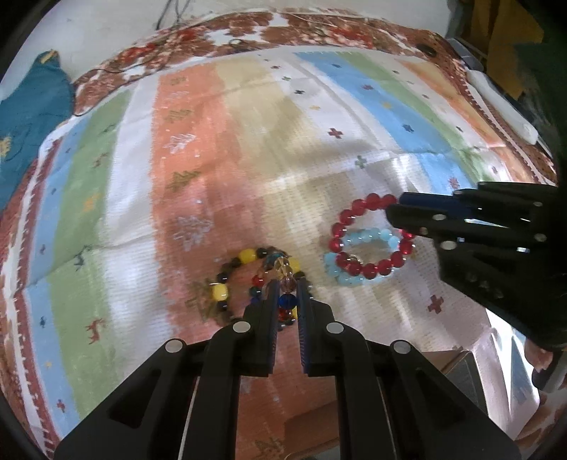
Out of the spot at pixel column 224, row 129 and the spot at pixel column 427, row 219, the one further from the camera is the spot at pixel column 224, row 129.
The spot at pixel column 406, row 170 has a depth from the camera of 22.9cm.
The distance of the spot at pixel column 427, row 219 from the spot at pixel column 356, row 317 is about 10.2cm.
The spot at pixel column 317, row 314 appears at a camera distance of 8.8cm.
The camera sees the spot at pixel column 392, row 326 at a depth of 16.5cm.
